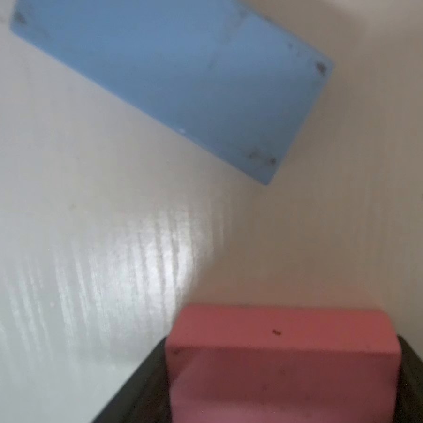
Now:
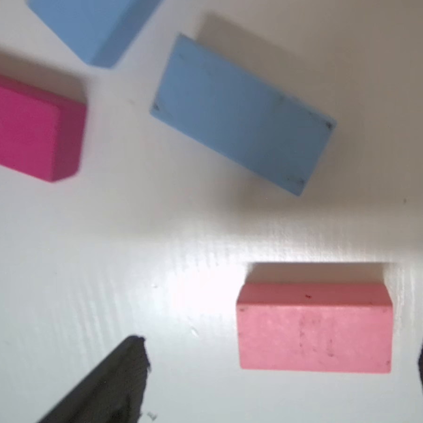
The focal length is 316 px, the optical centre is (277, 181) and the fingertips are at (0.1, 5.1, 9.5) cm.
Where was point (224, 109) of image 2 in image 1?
[142, 28]
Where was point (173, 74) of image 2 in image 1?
out of view
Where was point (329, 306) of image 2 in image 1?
[306, 350]
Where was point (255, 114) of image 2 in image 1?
[196, 42]
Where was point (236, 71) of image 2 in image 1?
out of view
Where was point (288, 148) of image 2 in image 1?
[251, 104]
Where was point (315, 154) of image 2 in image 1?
[294, 116]
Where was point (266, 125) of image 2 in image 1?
[214, 63]
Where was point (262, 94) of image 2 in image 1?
[208, 6]
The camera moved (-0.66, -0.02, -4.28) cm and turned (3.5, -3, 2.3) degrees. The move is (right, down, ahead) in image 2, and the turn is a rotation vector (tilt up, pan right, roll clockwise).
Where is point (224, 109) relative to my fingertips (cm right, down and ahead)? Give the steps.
Same point in image 1: (142, 28)
Lens distortion: small
Corrected for the turn = (142, 28) rotated by (-3.5, 3, -2.3) degrees = (159, 59)
Disparity in x = 159 - 224 = -65 px
Pixels from centre = 159 - 277 = -118 px
Depth = (focal length · move right - pixels from centre · move ahead) / disparity = (316 · (-0.66) - (-118) · (-4.28)) / (-65) = (-208.56 - 505.04) / (-65) = -713.6 / (-65) = 11.0 cm
Right of the camera = (x - centre x) · depth / focal length = (224 - 277) · 11.0 / 316 = -1.8 cm
Down from the camera = (y - centre y) · depth / focal length = (109 - 181) · 11.0 / 316 = -2.5 cm
Offset = (right, down, depth) - fingertips = (-1.8, -2.5, 11.0) - (0.1, 5.1, 9.5) = (-1.9, -7.6, 1.5) cm
Between the fingers? no
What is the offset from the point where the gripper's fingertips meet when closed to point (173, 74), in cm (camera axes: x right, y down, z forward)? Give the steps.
Same point in image 1: out of view, so can't triangulate
Depth by eye ≈ 10.7 cm
Right of the camera ≈ -3.5 cm
Down from the camera ≈ -3.4 cm
Offset = (right, down, depth) - fingertips = (-3.5, -3.4, 10.7) - (0.1, 5.1, 9.5) = (-3.6, -8.5, 1.2) cm
Between the fingers? no
